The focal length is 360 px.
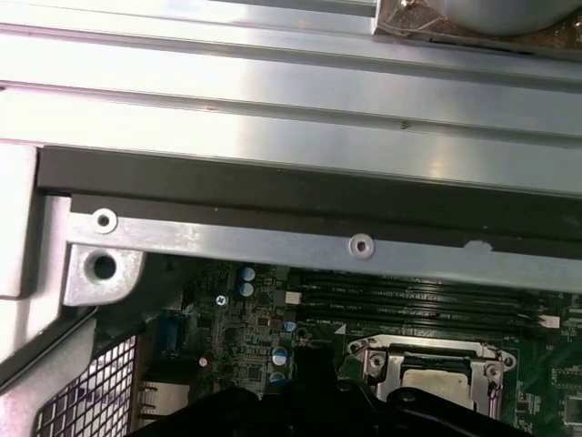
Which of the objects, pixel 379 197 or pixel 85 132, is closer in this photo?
pixel 379 197

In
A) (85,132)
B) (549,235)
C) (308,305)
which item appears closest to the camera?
(549,235)

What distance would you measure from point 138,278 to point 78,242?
0.044ft

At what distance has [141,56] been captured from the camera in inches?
9.56

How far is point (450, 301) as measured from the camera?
21.7 cm

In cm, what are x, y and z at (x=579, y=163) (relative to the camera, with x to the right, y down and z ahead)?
(20.0, -4.1, 24.6)

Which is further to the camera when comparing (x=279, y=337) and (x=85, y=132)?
(x=85, y=132)

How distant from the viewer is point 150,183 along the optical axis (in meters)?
0.07

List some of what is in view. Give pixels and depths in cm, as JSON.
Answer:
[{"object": "cpu", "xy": [436, 381], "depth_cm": 20.8}]

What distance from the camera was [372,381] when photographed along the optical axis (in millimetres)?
211

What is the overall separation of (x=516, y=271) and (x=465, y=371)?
6.71 inches

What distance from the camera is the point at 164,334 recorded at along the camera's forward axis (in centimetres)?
20.4

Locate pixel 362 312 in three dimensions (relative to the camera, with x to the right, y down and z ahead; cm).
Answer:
(4.4, 5.4, 21.6)

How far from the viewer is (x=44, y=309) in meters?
0.07

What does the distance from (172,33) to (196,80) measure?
1.44 inches

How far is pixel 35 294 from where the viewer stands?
70mm

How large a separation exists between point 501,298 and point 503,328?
1.8cm

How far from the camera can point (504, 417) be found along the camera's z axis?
8.50 inches
